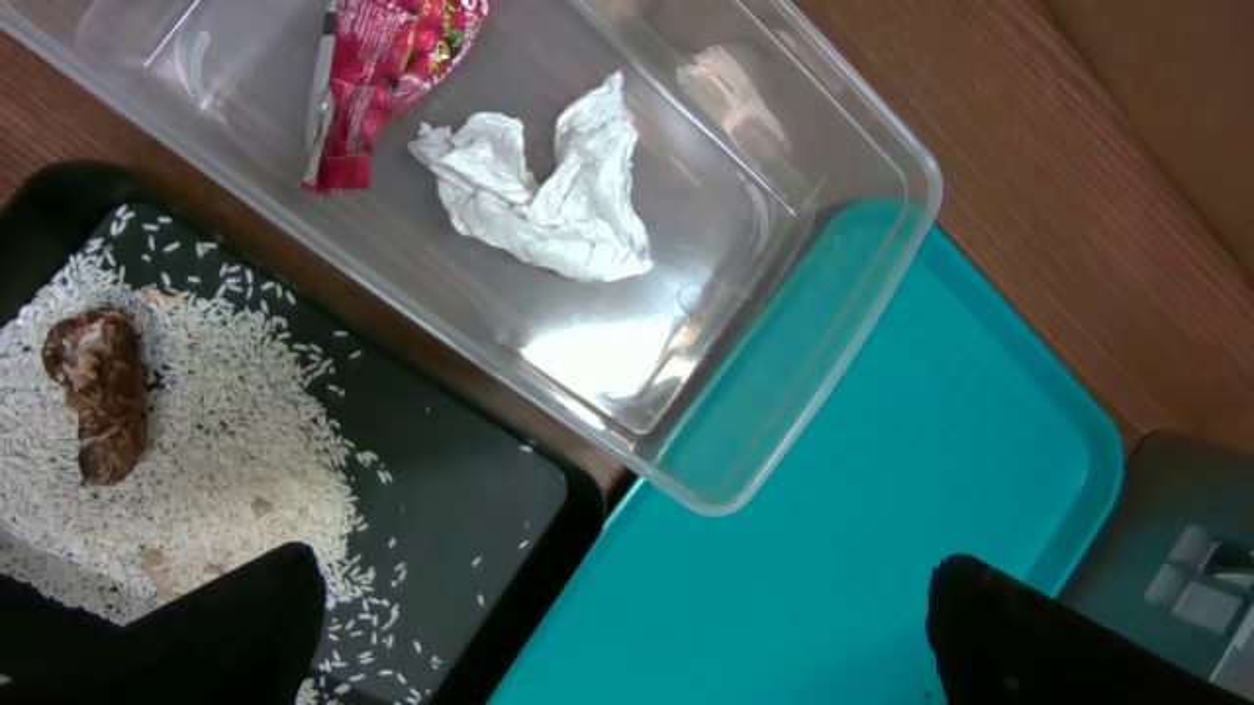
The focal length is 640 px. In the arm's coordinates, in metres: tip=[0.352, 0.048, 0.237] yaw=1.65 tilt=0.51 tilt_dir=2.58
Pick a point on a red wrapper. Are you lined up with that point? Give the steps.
Red wrapper: at (402, 38)
Where the gripper would land: (478, 394)
Error right in the image ≈ -0.036 m
Error up in the image ≈ 0.162 m
Image right, in the arm's axes = (cos(yaw), sin(yaw)) = (cos(1.65), sin(1.65)) = (-0.079, 0.997)
Image up, in the arm's axes = (-sin(yaw), cos(yaw)) = (-0.997, -0.079)
Move = error right × image right + error up × image up = -0.036 × (-0.079, 0.997) + 0.162 × (-0.997, -0.079) = (-0.159, -0.049) m
Target = tip + move = (0.352, 0.048) + (-0.159, -0.049) = (0.193, -0.001) m
Length of the move = √((-0.159)² + (-0.049)²) = 0.166 m
Lined up (within 0.02 m)? 0.166 ≥ 0.02, so no
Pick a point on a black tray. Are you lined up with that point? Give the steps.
Black tray: at (484, 496)
Where the gripper would land: (478, 394)
Error right in the image ≈ 0.003 m
Error up in the image ≈ -0.052 m
Image right, in the arm's axes = (cos(yaw), sin(yaw)) = (cos(1.65), sin(1.65)) = (-0.079, 0.997)
Image up, in the arm's axes = (-sin(yaw), cos(yaw)) = (-0.997, -0.079)
Move = error right × image right + error up × image up = 0.003 × (-0.079, 0.997) + (-0.052) × (-0.997, -0.079) = (0.052, 0.007) m
Target = tip + move = (0.352, 0.048) + (0.052, 0.007) = (0.404, 0.055) m
Length of the move = √(0.052² + 0.007²) = 0.052 m
Lined up (within 0.02 m)? 0.052 ≥ 0.02, so no
